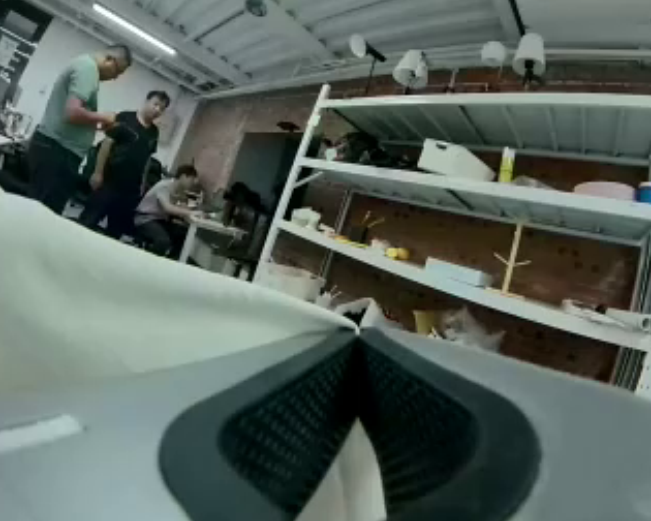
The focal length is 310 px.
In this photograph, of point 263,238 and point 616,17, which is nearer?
point 616,17

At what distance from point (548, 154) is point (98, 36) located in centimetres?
592.5

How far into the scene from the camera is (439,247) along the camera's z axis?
1891 mm

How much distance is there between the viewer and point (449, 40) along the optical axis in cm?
199.6

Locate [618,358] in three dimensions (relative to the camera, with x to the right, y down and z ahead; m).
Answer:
(1.311, 0.546, 1.116)

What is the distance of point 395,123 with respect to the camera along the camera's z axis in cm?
180.2

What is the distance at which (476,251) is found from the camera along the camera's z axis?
1.731 m

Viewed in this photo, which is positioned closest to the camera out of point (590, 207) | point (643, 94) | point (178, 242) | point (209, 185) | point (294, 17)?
point (590, 207)

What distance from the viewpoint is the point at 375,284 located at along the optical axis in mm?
2186

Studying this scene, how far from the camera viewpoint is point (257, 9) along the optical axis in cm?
185.8

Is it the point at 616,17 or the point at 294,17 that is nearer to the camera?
the point at 616,17

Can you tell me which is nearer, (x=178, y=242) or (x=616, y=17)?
(x=616, y=17)

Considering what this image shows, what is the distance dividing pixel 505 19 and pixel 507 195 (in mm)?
1349

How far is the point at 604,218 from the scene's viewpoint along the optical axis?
0.962m

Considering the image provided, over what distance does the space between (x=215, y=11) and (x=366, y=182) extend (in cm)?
270.5

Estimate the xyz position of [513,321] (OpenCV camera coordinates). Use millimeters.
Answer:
(997, 374, 1553)

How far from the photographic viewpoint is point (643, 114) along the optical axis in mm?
760

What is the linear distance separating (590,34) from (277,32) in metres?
2.692

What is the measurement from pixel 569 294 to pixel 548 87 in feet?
4.140

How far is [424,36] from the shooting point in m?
2.056

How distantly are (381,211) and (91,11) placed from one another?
477.1cm

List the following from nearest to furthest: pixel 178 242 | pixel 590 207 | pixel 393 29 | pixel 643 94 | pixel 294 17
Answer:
1. pixel 590 207
2. pixel 643 94
3. pixel 393 29
4. pixel 294 17
5. pixel 178 242

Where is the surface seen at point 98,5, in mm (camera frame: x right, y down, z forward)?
(-2729, -2646, 2391)
